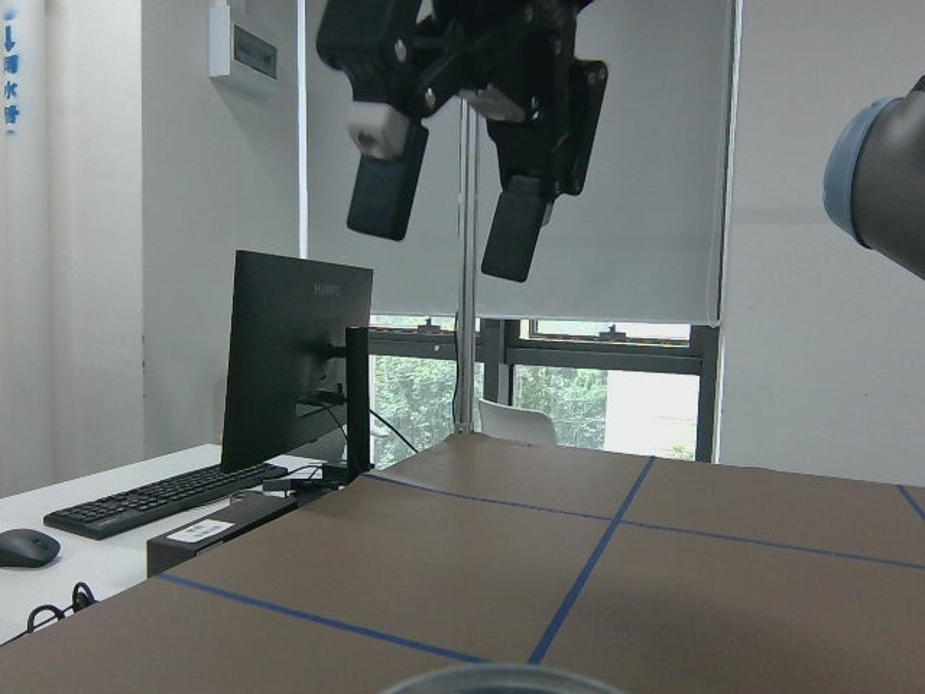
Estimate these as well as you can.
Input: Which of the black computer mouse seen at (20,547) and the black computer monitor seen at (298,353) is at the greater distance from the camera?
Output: The black computer monitor.
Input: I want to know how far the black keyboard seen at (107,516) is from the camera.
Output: 1.046 m.
